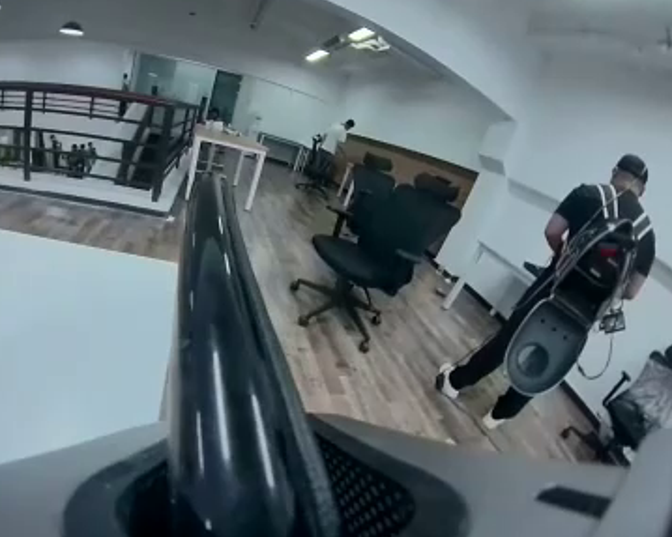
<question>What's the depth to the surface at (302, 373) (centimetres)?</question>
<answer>It's roughly 138 centimetres from the lens.</answer>
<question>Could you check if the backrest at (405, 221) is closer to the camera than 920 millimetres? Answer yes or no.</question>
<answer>no</answer>
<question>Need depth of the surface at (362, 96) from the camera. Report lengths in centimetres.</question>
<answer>587 centimetres from the camera.</answer>
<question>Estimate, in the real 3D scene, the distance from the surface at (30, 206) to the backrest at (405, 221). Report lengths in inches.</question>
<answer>Straight line: 119 inches.</answer>
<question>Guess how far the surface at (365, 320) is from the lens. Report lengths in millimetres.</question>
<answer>Around 2095 millimetres.</answer>
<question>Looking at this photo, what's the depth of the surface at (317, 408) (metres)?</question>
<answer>Depth: 1.22 metres.</answer>
